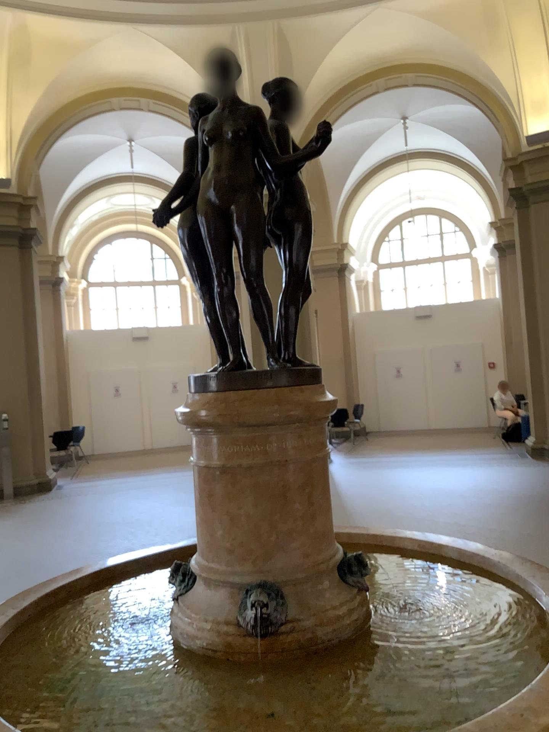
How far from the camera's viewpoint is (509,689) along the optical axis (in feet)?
4.77

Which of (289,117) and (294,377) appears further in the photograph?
(289,117)

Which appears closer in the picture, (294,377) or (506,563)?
(294,377)

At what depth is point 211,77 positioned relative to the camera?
1.90 metres

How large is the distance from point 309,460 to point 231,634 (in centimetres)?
54

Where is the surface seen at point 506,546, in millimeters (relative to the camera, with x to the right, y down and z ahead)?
(1367, 1081, 3633)

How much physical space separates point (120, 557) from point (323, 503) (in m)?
1.17

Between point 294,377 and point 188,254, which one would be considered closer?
point 294,377

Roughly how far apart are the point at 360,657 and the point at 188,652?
0.51 m

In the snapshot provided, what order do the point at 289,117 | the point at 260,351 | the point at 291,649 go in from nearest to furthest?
the point at 291,649 → the point at 260,351 → the point at 289,117

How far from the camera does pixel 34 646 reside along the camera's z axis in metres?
2.09

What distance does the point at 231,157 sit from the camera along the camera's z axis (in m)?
1.84

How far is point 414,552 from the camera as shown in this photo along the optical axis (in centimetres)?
256

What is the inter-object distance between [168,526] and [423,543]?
274 cm

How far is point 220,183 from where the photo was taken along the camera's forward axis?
1.84 meters

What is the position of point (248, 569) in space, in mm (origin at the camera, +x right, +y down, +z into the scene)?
(-79, 601, 1795)

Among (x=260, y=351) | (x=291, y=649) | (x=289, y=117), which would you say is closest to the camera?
(x=291, y=649)

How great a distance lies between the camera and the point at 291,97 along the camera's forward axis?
2086 millimetres

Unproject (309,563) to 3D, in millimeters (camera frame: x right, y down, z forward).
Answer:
(100, 598, 1837)

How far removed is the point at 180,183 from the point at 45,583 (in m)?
1.56

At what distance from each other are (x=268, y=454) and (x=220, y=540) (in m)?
0.30

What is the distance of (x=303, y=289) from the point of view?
2.09 meters

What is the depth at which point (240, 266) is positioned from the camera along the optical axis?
1.85 m
